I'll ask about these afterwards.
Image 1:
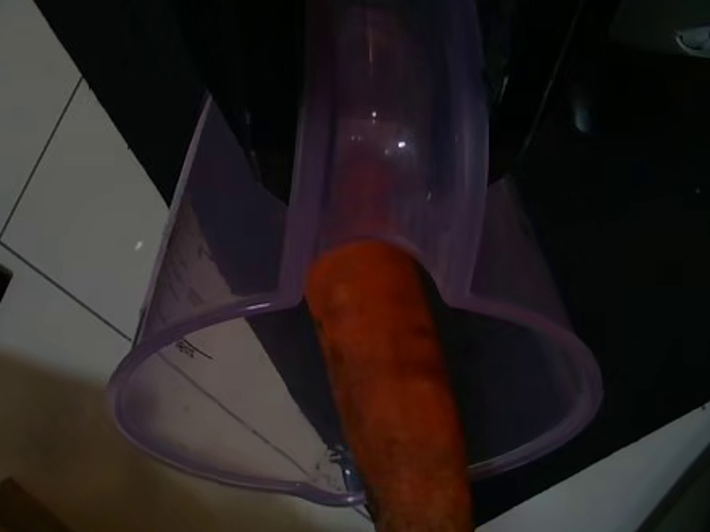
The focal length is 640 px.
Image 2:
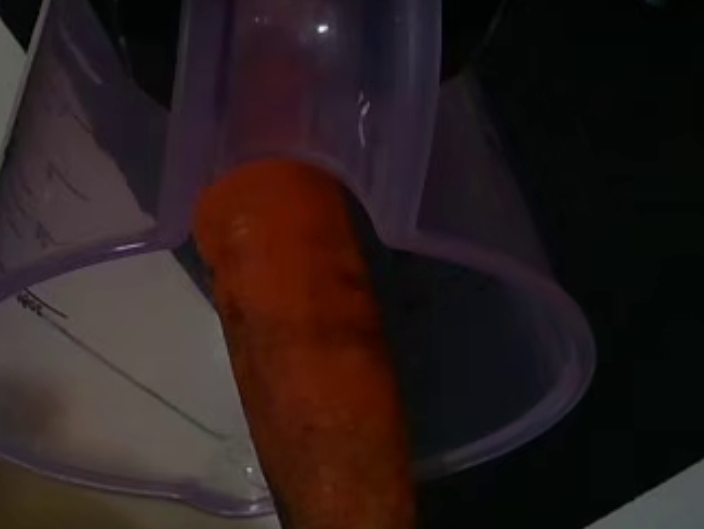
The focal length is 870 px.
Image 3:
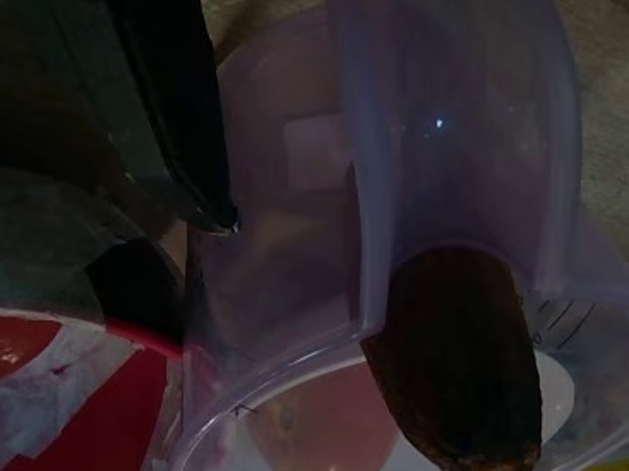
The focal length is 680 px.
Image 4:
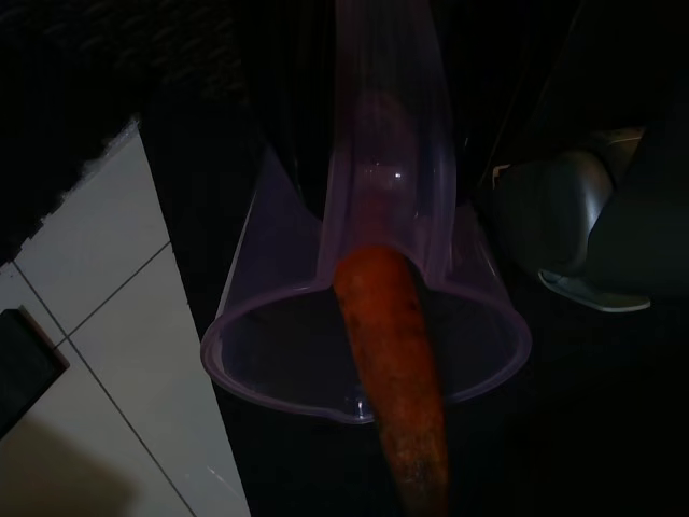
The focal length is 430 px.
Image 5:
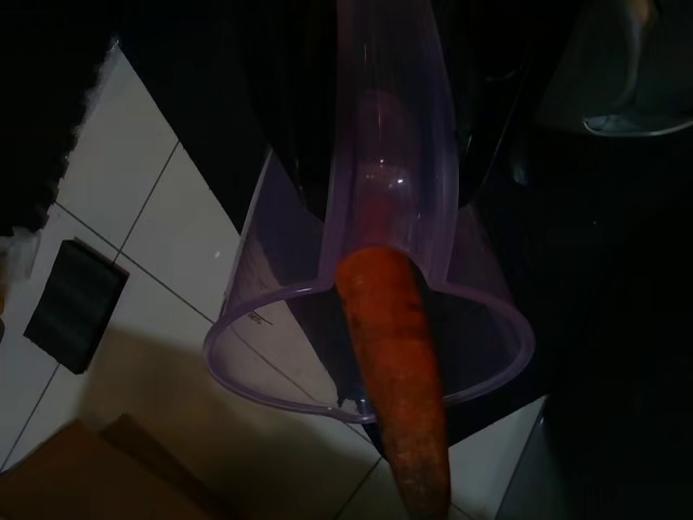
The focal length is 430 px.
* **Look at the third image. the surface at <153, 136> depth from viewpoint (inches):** 3.1
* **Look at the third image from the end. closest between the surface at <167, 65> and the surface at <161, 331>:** surface at <167, 65>
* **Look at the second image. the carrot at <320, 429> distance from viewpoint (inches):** 4.0
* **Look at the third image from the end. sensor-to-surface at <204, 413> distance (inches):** 4.9
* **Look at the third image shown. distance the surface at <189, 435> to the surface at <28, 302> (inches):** 1.7
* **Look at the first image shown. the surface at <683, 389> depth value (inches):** 26.1
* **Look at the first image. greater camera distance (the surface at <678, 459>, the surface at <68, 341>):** surface at <68, 341>
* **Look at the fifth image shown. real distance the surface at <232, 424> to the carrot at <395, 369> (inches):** 31.2
